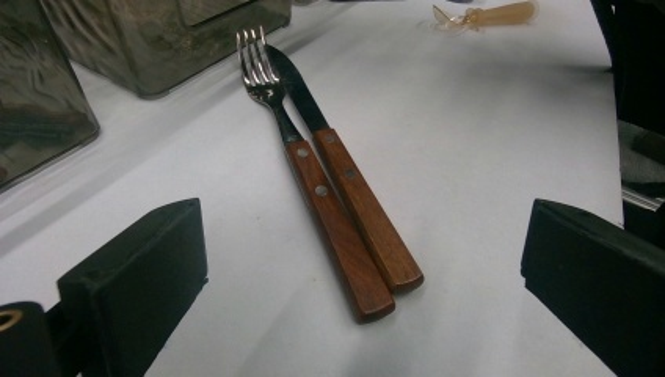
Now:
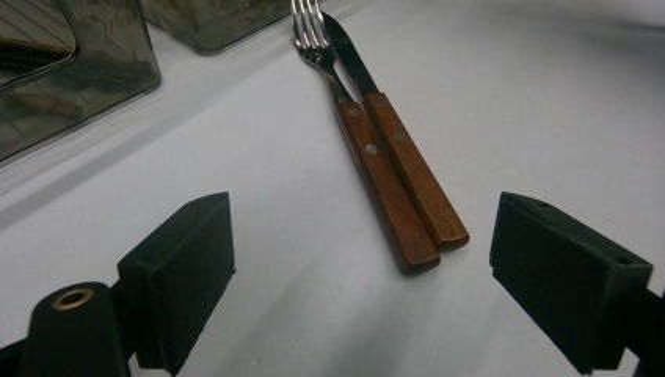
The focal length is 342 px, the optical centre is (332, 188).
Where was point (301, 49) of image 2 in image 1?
[250, 86]
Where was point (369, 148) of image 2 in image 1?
[319, 190]
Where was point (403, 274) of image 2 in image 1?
[358, 324]
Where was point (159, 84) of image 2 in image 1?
[97, 134]
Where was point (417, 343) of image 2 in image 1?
out of view
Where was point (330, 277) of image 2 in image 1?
[282, 334]
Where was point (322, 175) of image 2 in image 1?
[272, 221]
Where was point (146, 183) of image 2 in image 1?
[81, 247]
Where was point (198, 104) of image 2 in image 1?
[140, 153]
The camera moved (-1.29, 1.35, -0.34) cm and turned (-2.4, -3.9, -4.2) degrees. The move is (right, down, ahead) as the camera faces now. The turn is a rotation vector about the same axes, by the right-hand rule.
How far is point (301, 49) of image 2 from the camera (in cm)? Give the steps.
In image 1: (250, 86)
Lens distortion: small
With the camera's turn undone = (250, 86) rotated by (2.4, 3.9, 4.2) degrees = (281, 67)
Shift in x = 281 − 301 = -20 px
Pixels from centre = 281 − 332 = -51 px
Depth = (focal length × move right − pixels from centre × move ahead) / shift = (342 × (-1.29) − (-51) × (-0.34)) / (-20) = (-441.18 − 17.34) / (-20) = -458.52 / (-20) = 22.9 cm
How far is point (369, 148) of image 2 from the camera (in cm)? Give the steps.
In image 1: (319, 190)
Lens distortion: small
With the camera's turn undone = (319, 190) rotated by (2.4, 3.9, 4.2) degrees = (343, 176)
Shift in y = 176 − 148 = 28 px
Pixels from centre = 176 − 188 = -12 px
Depth = (focal length × move down − pixels from centre × move ahead) / shift = (342 × 1.35 − (-12) × (-0.34)) / 28 = (461.7 − 4.08) / 28 = 457.62 / 28 = 16.3 cm
